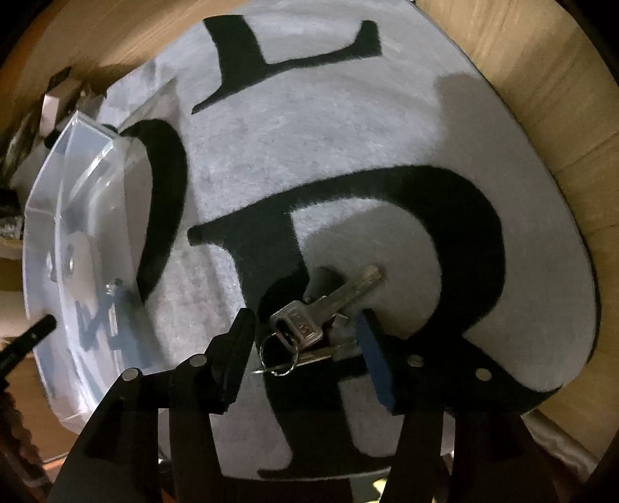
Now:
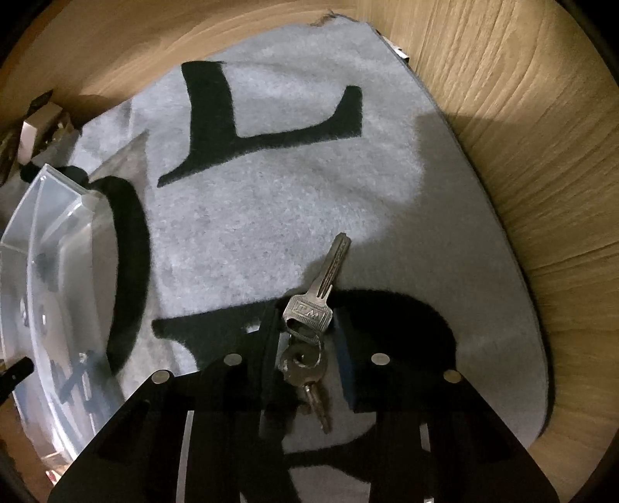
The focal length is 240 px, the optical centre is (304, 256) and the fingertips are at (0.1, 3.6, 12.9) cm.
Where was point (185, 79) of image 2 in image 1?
[209, 31]
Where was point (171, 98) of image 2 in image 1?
[196, 49]
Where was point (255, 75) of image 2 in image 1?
[276, 20]
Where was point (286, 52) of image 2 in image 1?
[301, 2]
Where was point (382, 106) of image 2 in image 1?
[396, 34]
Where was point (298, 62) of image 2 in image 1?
[313, 8]
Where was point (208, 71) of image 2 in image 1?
[230, 22]
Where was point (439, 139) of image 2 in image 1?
[452, 58]
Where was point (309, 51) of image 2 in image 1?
[322, 0]
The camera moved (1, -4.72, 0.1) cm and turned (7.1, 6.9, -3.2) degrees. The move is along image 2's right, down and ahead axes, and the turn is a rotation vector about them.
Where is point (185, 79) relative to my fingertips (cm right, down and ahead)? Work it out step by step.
Match in image 1: (209, 31)
Lens distortion: too large to triangulate
Estimated depth: about 16.2 cm
Right of the camera: about -11.4 cm
Down from the camera: about -17.0 cm
From the fingertips = (right, down, depth) - fingertips = (-11.4, -17.0, 16.2) - (0.1, 3.6, 12.9) = (-11.5, -20.6, 3.3) cm
If I closed now, would that point be between the fingertips? no
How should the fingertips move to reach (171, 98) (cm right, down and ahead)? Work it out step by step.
Match in image 1: (196, 49)
Lens distortion: too large to triangulate
Estimated depth: about 16.9 cm
Right of the camera: about -13.0 cm
Down from the camera: about -15.4 cm
From the fingertips = (right, down, depth) - fingertips = (-13.0, -15.4, 16.9) - (0.1, 3.6, 12.9) = (-13.1, -19.0, 4.0) cm
If I closed now, would that point be between the fingertips? no
